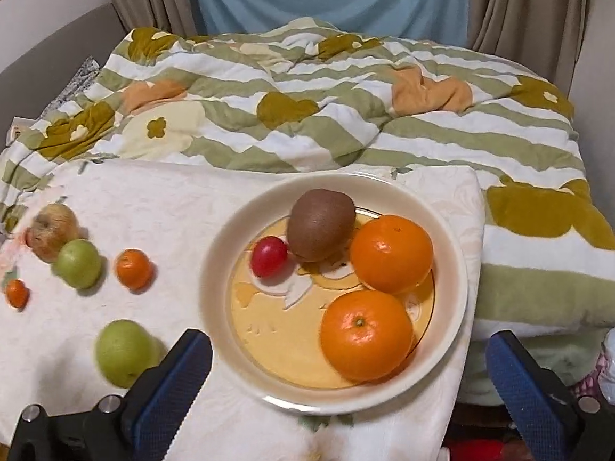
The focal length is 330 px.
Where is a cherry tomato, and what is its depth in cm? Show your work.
Position in the image: (270, 253)
Edge pixels: (252, 272), (283, 241)
Size in pixels = sqrt((283 - 252)**2 + (272 - 241)**2) = 44 px
True size ~ 3.4 cm
Depth = focal length * true size / size in pixels = 330 * 3.4 / 44 = 25.5 cm
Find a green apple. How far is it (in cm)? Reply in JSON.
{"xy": [125, 349], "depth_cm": 18.4}
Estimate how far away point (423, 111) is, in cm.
73.0
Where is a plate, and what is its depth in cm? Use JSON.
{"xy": [442, 304], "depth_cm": 22.4}
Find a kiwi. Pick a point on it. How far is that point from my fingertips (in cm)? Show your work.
Where the fingertips would meet: at (349, 332), depth ~ 12.9 cm
Kiwi: at (320, 225), depth ~ 24.2 cm
Ahead = object depth - fingertip depth = 24.2 - 12.9 = 11.3 cm
Right of the fingertips ~ -2.1 cm
Down from the fingertips ~ -4.9 cm
Straight-line distance = sqrt(ahead**2 + right**2 + down**2) = sqrt(11.3**2 + (-2.1)**2 + (-4.9)**2) = 12.5 cm
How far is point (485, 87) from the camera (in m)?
0.75
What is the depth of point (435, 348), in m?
0.19
